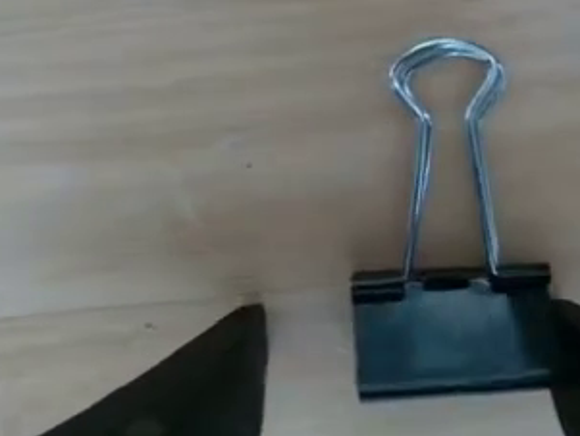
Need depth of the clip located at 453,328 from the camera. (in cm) 10.1 cm
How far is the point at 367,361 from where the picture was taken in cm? 10.3 cm
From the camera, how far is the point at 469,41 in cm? 8.7 cm
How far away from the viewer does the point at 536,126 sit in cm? 9.1 cm
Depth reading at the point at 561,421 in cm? 9.6 cm
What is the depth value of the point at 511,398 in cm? 11.0 cm
